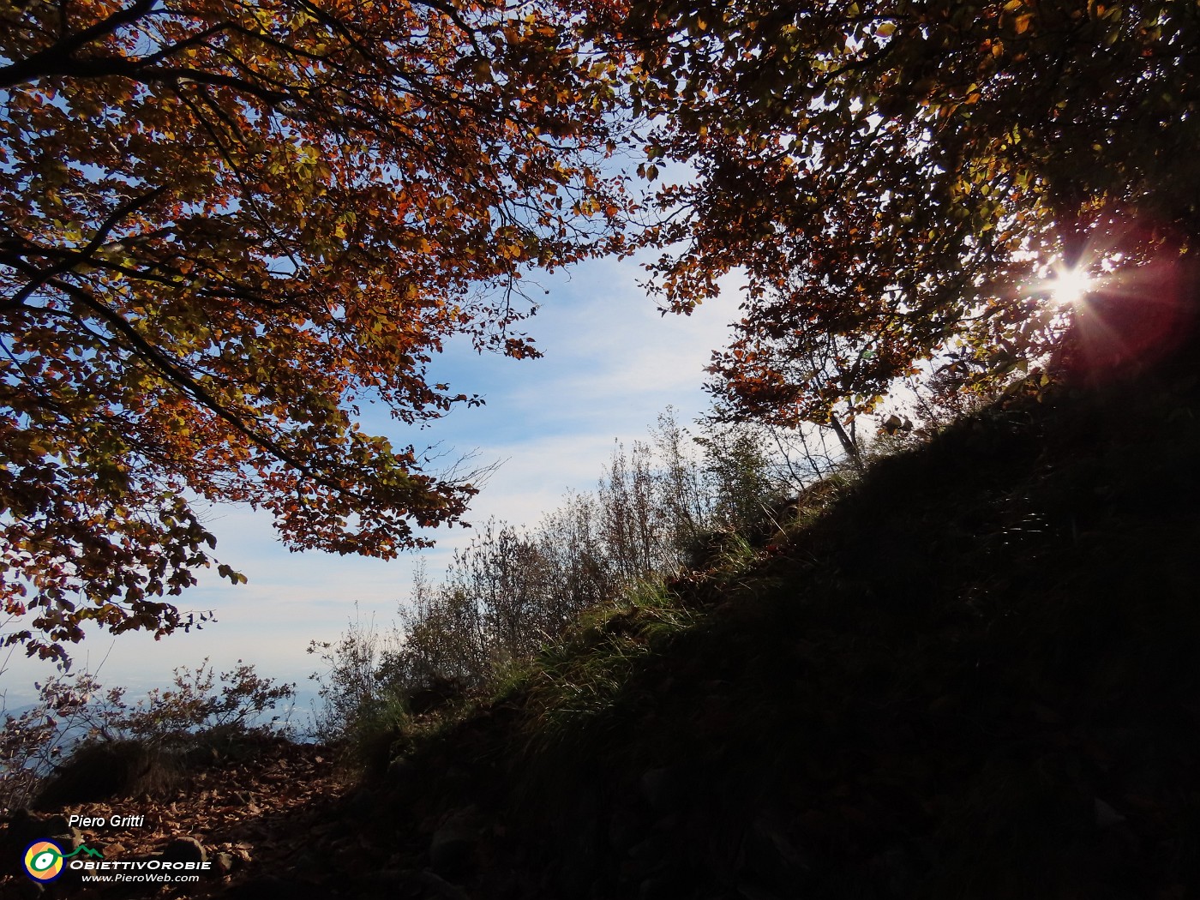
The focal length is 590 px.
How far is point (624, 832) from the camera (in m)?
3.186
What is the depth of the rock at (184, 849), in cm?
425.8
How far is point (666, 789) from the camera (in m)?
3.178
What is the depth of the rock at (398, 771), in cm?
484.6
